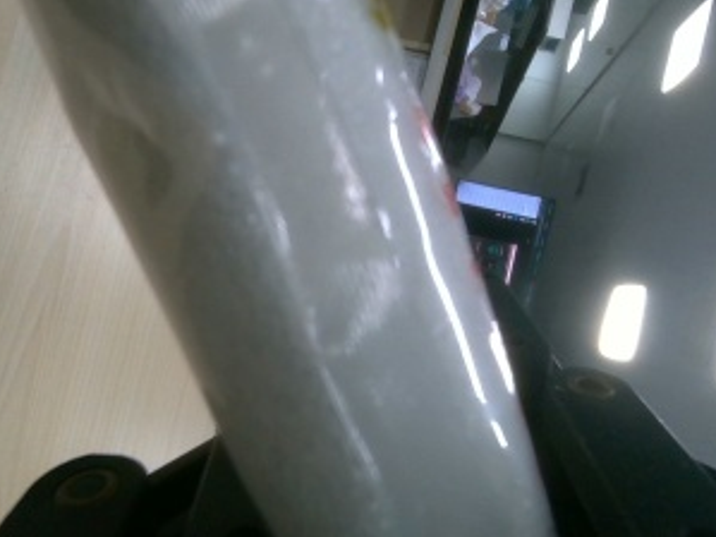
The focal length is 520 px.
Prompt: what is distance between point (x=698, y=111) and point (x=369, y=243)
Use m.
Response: about 3.608 m

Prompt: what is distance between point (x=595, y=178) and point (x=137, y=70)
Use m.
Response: about 4.085 m

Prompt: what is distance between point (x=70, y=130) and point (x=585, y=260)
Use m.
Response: about 3.841 m

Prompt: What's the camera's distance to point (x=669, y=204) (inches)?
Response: about 120.7 in

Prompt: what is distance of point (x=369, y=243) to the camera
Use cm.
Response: about 5.9 cm

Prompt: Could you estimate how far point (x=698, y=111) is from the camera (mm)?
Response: about 2967 mm

